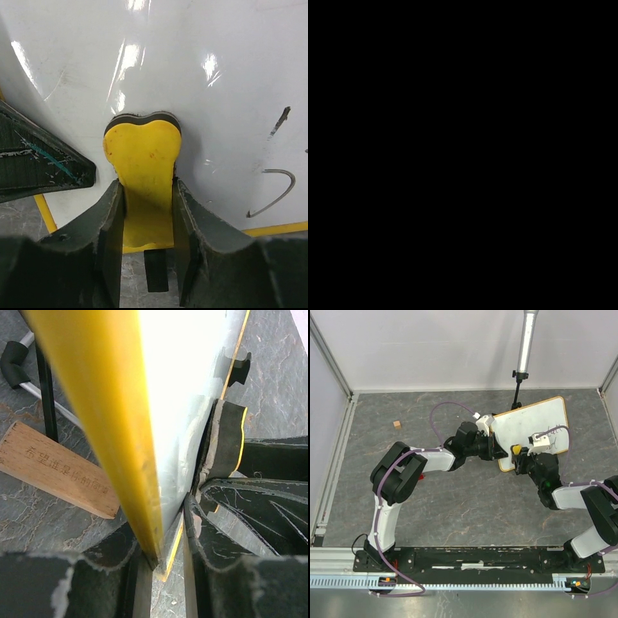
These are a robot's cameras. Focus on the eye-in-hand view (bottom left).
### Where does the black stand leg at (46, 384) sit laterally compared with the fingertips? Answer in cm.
6.4 cm left.

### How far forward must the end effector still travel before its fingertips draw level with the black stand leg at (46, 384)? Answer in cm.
Around 4.7 cm.

